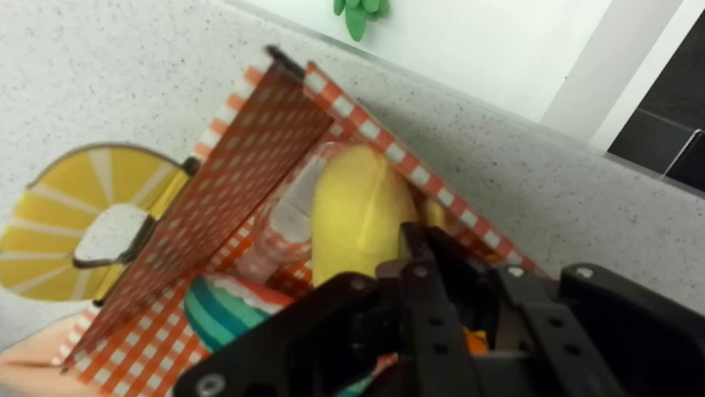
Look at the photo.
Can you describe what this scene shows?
A checkered container with a yellow round handle piece sits on a speckled pale surface, holding a yellow rounded item and other colorful things. Black gripper parts reach in from the bottom of the view. A white area with a small green object lies beyond the container.
What is the depth value of the yellow toy at 354,213 in inches? No need to be exact.
7in
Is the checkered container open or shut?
It is open, with its contents showing.
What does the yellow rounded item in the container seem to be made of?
It seems to be made of soft fabric, like a stuffed toy.
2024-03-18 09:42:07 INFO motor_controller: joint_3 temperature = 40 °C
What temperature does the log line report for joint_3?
The log line reports 40 °C for joint_3.
